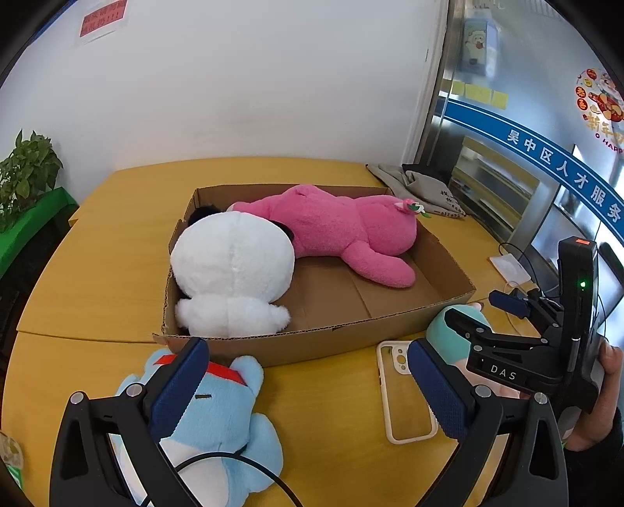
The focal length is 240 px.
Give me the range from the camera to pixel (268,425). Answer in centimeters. 20.0 cm
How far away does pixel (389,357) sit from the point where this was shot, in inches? 12.3 in
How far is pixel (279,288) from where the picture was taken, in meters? 0.290 m
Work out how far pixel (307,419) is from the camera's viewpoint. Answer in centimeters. 23.7 cm
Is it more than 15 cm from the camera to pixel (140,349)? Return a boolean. True
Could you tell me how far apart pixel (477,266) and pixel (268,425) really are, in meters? 0.615 m
